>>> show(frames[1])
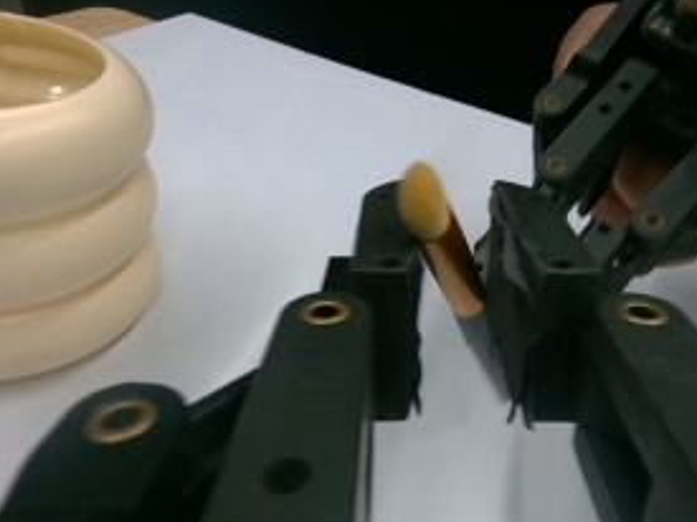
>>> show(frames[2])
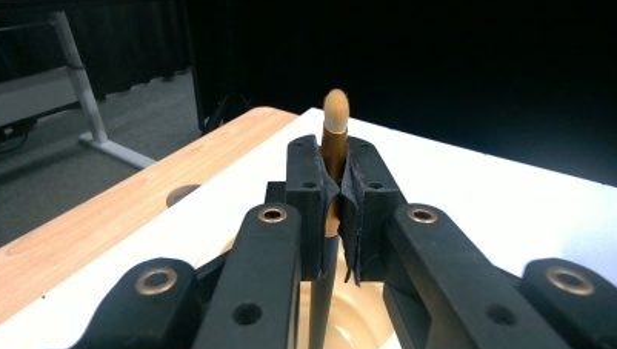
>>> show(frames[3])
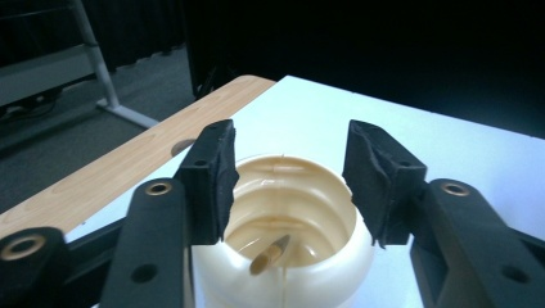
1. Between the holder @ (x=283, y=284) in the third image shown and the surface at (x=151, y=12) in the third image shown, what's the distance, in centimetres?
Close to 259.0 cm.
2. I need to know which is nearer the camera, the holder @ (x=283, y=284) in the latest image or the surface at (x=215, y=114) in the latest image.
The holder @ (x=283, y=284) in the latest image, it seems.
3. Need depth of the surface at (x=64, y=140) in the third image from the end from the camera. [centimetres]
The camera is 16.5 cm from the surface at (x=64, y=140) in the third image from the end.
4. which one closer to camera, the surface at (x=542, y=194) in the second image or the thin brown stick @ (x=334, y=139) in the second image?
The thin brown stick @ (x=334, y=139) in the second image, I think.
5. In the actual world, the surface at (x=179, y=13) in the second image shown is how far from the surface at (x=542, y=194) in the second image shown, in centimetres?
Around 259.3 cm, point to point.
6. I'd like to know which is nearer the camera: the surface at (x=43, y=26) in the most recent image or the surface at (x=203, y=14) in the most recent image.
Closer: the surface at (x=203, y=14) in the most recent image
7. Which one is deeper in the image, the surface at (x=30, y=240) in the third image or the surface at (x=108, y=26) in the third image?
The farther one is the surface at (x=108, y=26) in the third image.
